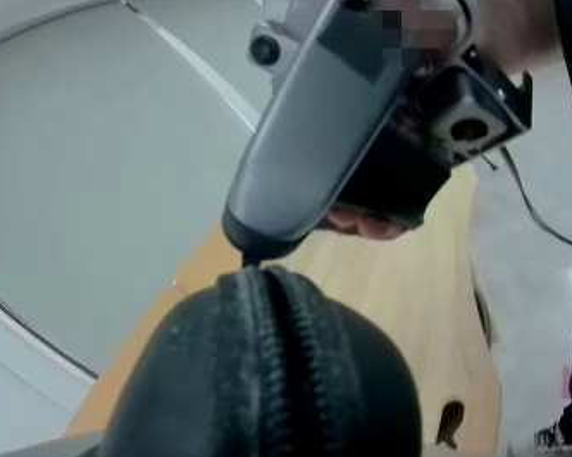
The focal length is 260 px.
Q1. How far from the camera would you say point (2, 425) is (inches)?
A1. 11.7

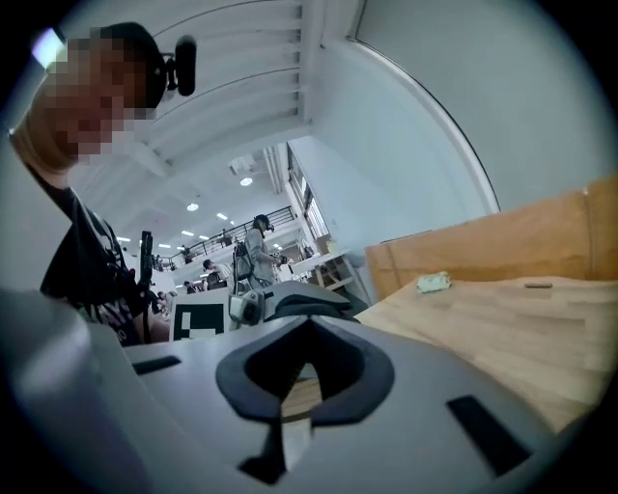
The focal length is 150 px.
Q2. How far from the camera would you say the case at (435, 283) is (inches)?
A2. 22.1

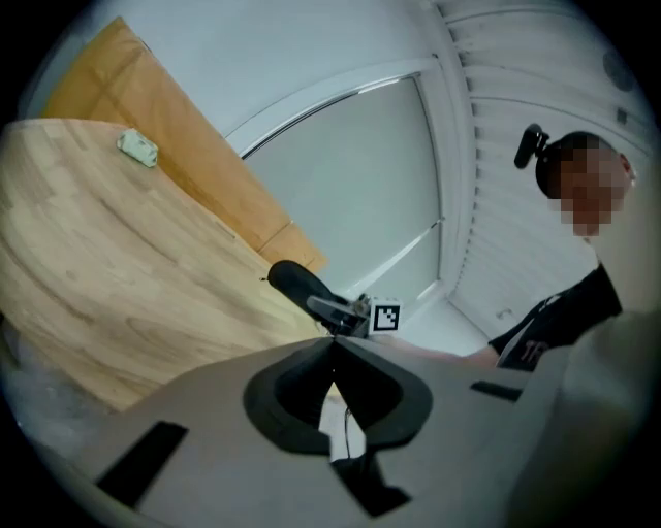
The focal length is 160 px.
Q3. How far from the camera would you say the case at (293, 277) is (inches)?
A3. 12.0

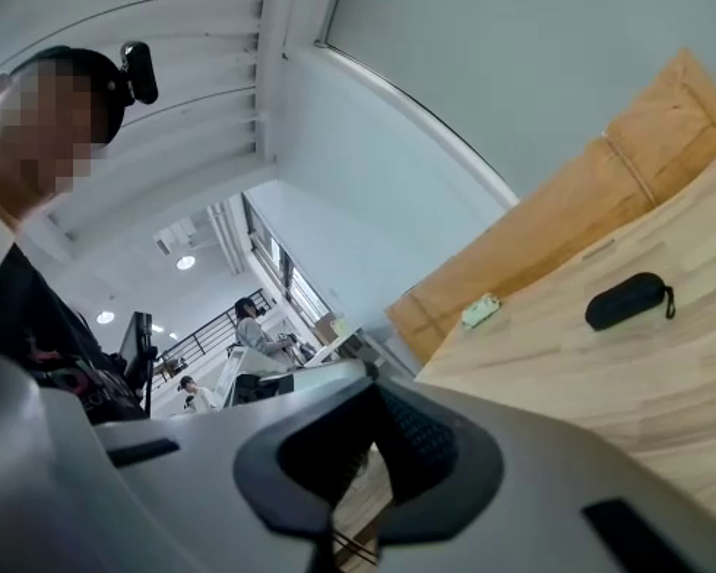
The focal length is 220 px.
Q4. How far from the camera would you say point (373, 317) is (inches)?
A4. 80.6

